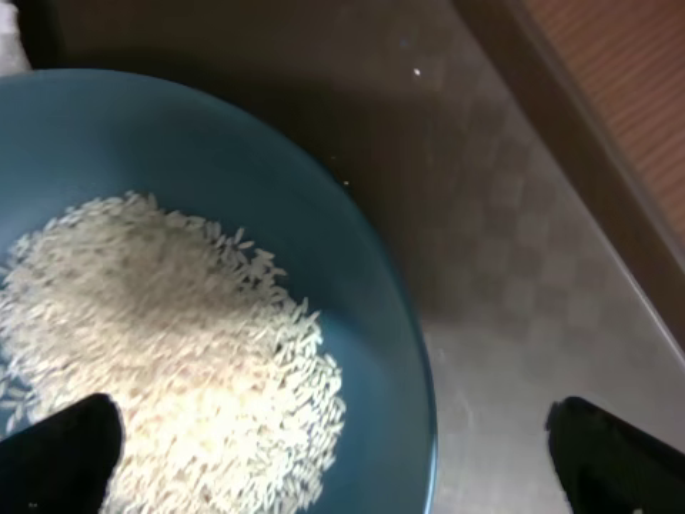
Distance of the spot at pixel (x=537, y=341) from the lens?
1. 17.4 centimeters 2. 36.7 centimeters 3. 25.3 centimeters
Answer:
1
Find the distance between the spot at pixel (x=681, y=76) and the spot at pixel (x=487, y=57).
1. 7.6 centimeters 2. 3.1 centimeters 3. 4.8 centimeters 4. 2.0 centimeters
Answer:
1
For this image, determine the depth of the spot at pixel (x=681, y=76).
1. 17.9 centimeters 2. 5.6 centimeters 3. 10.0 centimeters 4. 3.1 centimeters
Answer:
1
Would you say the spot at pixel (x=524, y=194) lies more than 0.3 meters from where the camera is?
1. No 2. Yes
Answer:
1
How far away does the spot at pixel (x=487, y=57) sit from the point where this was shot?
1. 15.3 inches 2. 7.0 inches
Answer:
2
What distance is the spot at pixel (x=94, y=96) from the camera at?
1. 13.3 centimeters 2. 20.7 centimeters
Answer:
1
